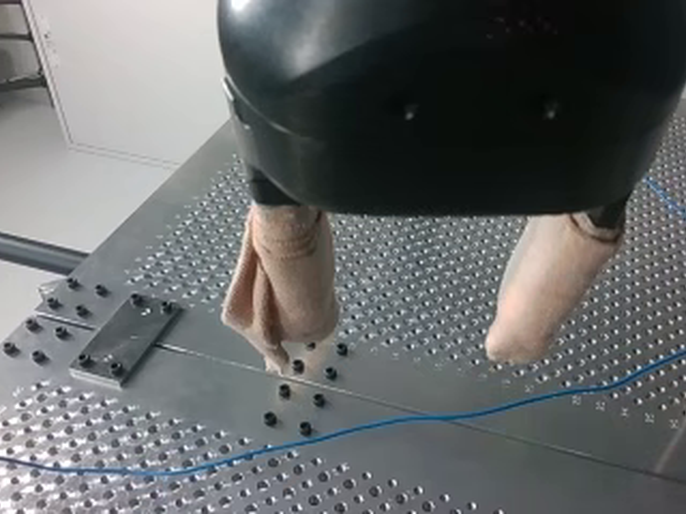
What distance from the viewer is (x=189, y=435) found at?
1.681 feet

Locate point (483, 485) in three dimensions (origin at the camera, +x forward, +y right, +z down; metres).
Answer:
(0.482, 0.106, 0.172)

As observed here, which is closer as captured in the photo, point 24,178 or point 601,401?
point 601,401

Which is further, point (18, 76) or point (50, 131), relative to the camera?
point (18, 76)

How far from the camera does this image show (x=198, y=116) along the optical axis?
1.878 metres

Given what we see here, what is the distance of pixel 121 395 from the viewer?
0.544 m

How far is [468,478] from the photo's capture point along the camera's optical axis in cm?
48.6

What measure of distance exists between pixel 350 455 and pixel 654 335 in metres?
0.320

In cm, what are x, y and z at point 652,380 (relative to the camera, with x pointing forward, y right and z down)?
(56.3, 27.6, 11.0)

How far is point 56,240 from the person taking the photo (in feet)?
5.698

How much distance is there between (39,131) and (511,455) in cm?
207.7

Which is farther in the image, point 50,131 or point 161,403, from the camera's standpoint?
point 50,131

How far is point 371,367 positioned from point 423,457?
10.0 cm

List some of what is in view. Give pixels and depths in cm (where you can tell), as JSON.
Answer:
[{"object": "cable", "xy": [522, 403]}, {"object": "table", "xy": [438, 266], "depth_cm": 68.2}, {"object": "flat rectangular plate", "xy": [121, 339], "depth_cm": 58.6}]

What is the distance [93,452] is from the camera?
1.643 feet

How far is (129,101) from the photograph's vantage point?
6.311ft

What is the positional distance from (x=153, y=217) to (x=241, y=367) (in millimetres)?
248

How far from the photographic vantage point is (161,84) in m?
1.853
